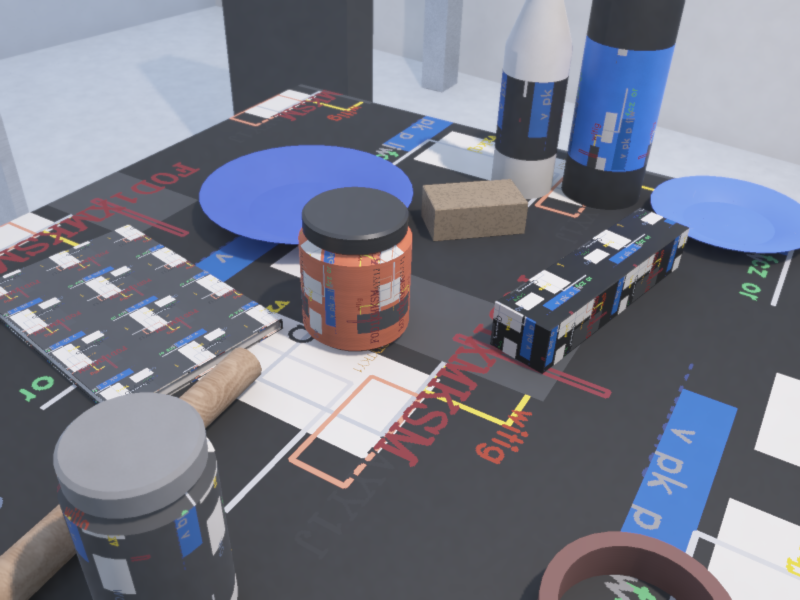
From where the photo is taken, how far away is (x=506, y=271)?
62.9 centimetres

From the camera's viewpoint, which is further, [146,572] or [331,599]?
[331,599]

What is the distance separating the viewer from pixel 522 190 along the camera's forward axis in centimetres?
72.9

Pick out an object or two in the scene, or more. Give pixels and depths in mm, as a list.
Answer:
- box (473, 209): 654 mm

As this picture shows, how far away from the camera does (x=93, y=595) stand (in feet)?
1.081

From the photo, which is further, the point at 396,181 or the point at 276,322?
the point at 396,181

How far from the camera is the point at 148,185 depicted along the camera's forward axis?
2.417 ft

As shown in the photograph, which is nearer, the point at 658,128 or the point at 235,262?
the point at 235,262

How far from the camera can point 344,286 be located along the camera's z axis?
0.500 m

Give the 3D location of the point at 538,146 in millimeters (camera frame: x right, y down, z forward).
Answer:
(128, -142, 703)

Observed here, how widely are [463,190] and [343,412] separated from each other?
0.885 feet

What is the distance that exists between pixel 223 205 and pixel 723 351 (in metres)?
0.430

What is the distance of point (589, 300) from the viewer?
53.0 centimetres

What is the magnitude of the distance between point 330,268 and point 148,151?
232.0 cm

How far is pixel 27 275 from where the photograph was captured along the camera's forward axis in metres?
0.588

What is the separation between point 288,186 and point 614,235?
0.313m

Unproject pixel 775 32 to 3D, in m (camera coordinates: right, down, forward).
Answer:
(1.245, -0.887, 2.519)

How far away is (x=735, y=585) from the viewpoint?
0.393 meters
